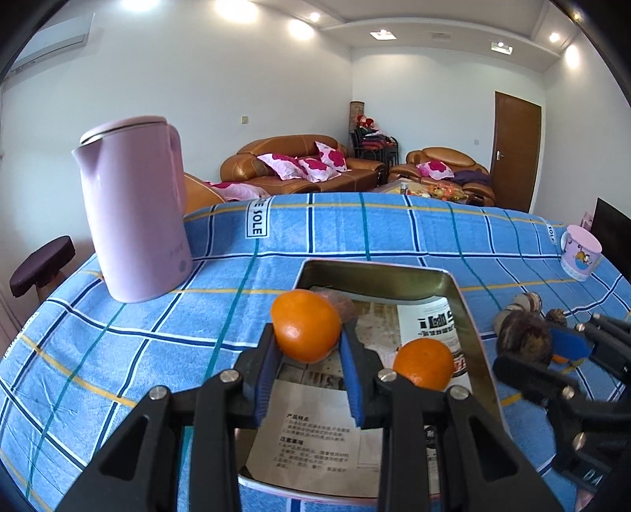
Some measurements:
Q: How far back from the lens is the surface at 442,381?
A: roughly 134 mm
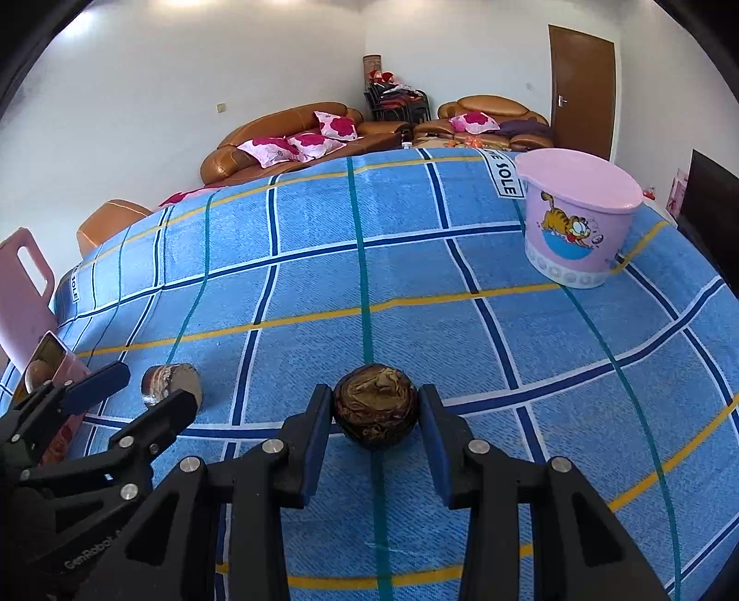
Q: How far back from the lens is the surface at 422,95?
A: roughly 2838 mm
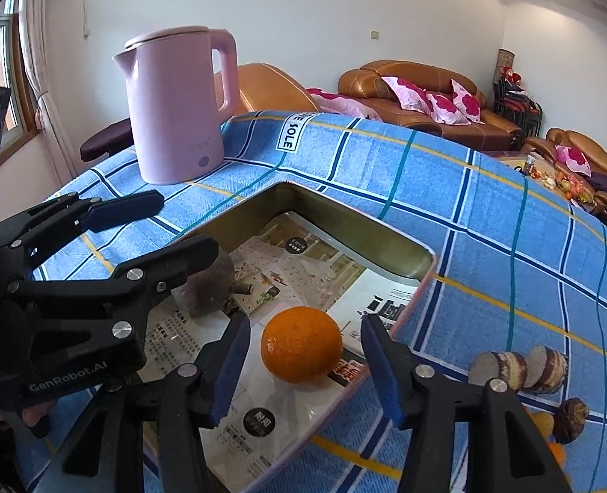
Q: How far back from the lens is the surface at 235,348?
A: roughly 93 mm
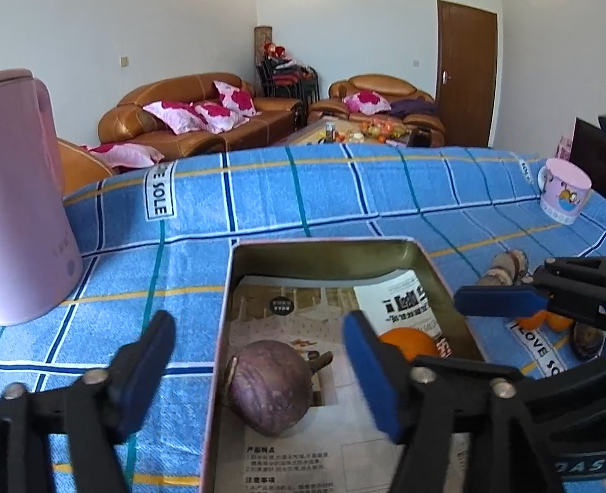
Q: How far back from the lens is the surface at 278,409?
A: roughly 127 mm
